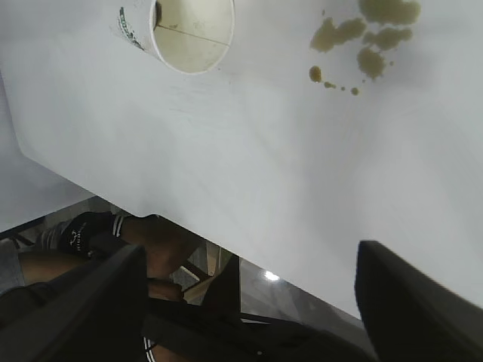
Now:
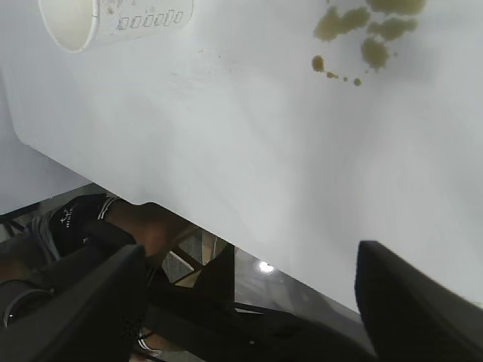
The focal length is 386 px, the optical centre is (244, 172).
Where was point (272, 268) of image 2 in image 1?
[277, 277]
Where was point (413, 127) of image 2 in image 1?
[411, 134]
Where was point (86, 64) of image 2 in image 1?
[88, 79]
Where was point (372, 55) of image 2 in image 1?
[368, 64]
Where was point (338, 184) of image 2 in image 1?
[339, 192]
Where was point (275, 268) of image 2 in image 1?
[280, 278]
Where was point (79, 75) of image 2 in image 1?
[81, 91]
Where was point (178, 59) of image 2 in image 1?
[178, 72]
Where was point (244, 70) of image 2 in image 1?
[243, 82]
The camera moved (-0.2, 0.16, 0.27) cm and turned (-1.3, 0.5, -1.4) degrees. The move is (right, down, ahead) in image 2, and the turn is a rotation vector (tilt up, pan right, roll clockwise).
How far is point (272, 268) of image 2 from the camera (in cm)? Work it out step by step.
In image 1: (277, 277)
Lens distortion: small
With the camera's turn undone = (277, 277) rotated by (1.3, -0.5, 1.4) degrees = (271, 268)
Shift in x = 271 - 272 = -1 px, too small to triangulate
Depth ≈ 40.7 cm
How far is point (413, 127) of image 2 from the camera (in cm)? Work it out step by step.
In image 1: (411, 134)
Lens distortion: small
With the camera's turn undone = (411, 134) rotated by (1.3, -0.5, 1.4) degrees = (408, 129)
Shift in x = 408 - 413 = -5 px, too small to triangulate
Depth ≈ 28.3 cm
